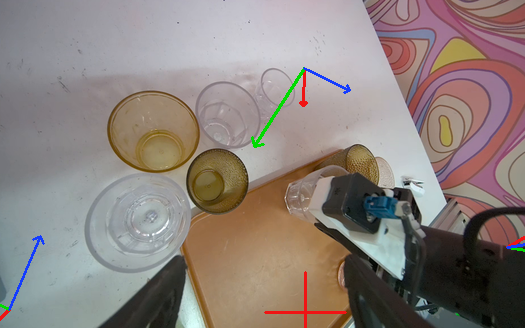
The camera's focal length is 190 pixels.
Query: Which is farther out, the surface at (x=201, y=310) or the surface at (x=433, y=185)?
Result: surface at (x=433, y=185)
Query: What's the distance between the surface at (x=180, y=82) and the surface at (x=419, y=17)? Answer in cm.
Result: 72.6
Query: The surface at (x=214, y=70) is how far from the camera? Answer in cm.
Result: 33.6
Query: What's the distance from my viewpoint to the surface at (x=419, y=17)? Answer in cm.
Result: 56.2
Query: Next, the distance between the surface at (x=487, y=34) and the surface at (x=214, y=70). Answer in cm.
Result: 68.9
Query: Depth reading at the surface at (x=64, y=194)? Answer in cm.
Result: 22.5
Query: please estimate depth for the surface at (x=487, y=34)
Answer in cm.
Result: 46.8
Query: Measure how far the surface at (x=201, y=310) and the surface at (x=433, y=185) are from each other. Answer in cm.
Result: 69.9
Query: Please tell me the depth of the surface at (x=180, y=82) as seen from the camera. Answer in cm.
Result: 30.7
